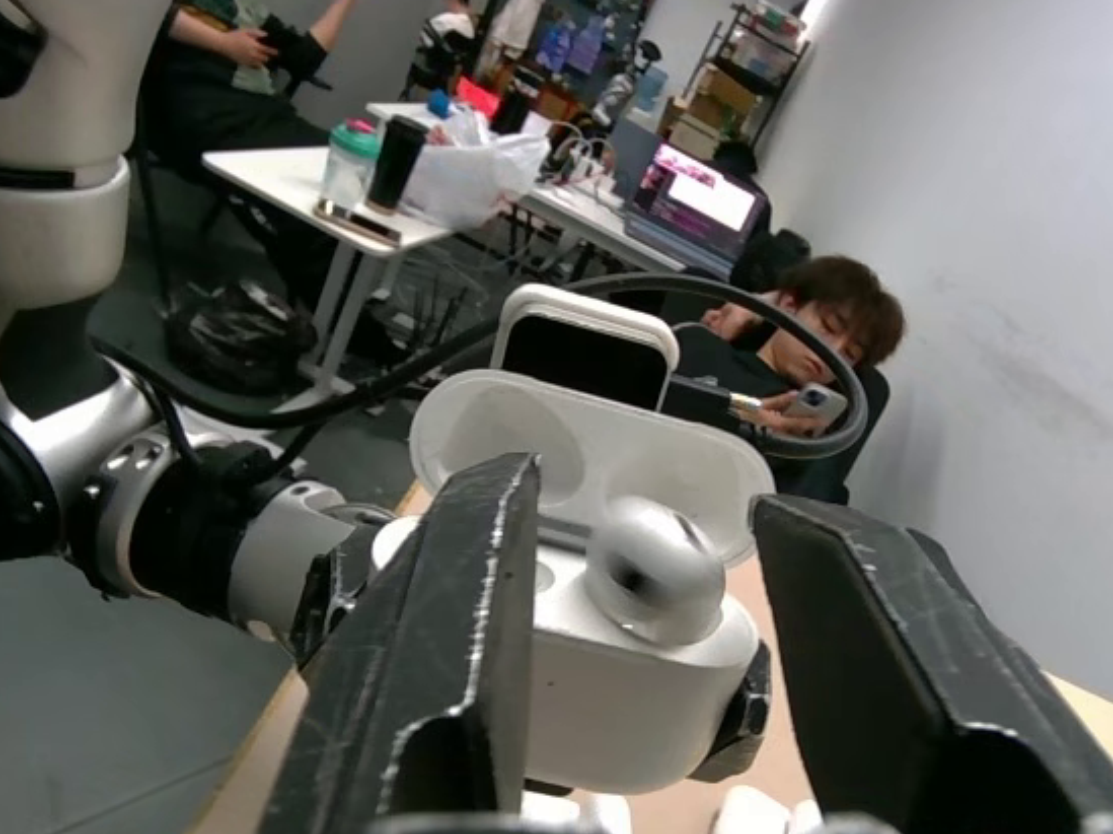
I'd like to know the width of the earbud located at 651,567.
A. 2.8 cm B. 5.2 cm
A. 2.8 cm
